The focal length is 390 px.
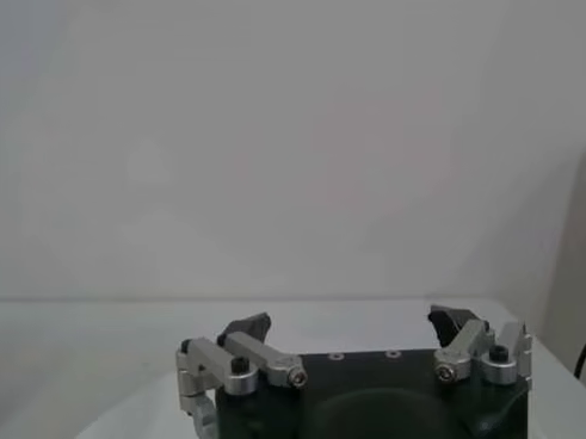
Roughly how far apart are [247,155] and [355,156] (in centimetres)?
13.8

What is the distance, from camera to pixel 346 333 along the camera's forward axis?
1.483 feet

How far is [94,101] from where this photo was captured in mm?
521

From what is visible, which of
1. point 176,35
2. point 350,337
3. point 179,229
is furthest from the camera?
point 179,229

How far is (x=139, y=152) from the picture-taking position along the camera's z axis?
20.83 inches

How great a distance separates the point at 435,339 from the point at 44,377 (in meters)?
0.399

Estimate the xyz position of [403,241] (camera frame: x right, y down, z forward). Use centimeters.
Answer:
(15.0, 3.0, 51.8)

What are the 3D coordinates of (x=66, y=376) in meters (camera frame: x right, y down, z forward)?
(-0.218, 0.152, 0.396)

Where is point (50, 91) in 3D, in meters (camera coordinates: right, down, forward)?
(-0.302, -0.161, 0.523)

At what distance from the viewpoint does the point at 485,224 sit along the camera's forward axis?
49.9 cm

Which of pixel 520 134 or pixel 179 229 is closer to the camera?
pixel 520 134

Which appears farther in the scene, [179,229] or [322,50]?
[179,229]

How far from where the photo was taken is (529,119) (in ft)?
1.520

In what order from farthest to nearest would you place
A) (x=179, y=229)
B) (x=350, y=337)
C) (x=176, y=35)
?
1. (x=179, y=229)
2. (x=176, y=35)
3. (x=350, y=337)

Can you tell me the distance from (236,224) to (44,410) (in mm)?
280

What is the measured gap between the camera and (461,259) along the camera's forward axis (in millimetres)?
513

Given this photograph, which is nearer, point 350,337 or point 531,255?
point 350,337

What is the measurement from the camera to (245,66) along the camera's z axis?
49.1 cm

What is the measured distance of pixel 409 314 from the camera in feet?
1.599

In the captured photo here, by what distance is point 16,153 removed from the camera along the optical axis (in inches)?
21.45

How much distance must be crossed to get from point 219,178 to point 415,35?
0.301 metres

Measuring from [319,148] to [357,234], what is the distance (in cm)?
12.4

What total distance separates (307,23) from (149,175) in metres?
0.277
